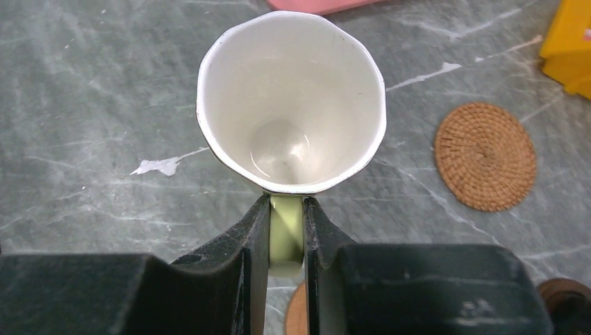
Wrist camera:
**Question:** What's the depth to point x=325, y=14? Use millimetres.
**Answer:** 290 mm

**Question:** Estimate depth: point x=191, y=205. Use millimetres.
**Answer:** 247 mm

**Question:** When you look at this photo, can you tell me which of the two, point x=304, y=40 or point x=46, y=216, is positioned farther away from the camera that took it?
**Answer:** point x=46, y=216

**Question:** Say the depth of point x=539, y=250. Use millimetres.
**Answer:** 284 mm

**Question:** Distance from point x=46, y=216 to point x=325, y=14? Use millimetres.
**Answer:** 293 mm

